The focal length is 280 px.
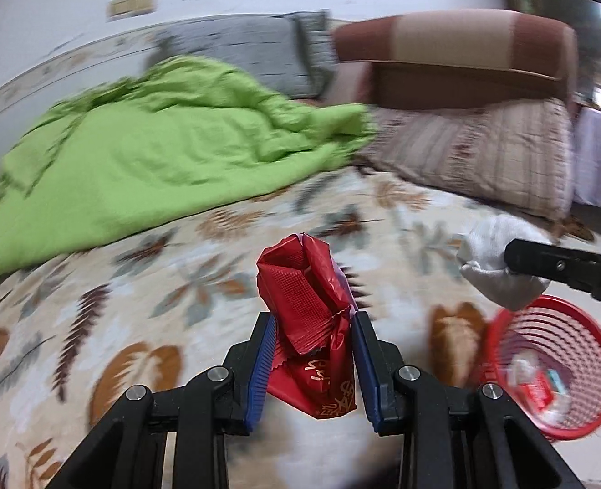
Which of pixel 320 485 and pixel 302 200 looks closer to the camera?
pixel 320 485

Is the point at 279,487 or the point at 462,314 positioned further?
the point at 462,314

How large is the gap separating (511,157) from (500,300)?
20.70 inches

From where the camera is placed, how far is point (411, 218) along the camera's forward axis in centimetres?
48.7

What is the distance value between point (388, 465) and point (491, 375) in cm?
15.0

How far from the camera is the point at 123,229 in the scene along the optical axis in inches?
20.72

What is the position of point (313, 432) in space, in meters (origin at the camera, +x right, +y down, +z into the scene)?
(0.010, 0.159, 0.200)

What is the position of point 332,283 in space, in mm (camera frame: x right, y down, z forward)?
(14, 17, 119)

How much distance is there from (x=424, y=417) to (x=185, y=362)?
272 millimetres

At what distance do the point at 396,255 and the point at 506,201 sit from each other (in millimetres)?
327

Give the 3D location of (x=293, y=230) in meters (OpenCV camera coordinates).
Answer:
(-0.013, -0.025, 0.496)

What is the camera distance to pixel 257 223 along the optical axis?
49.0 cm

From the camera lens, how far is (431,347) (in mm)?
259

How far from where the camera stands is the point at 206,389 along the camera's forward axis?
0.070 meters

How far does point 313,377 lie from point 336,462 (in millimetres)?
143

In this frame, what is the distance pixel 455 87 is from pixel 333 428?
2.997ft

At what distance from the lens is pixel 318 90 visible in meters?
0.981

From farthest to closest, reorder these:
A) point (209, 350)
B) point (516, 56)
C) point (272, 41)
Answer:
point (272, 41) → point (516, 56) → point (209, 350)

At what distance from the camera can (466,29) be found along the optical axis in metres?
0.514

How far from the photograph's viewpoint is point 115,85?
2.050 ft

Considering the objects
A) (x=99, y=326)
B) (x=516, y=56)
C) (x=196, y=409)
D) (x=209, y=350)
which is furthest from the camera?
(x=516, y=56)

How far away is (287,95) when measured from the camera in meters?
0.925

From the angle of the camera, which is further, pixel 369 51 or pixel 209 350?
pixel 369 51
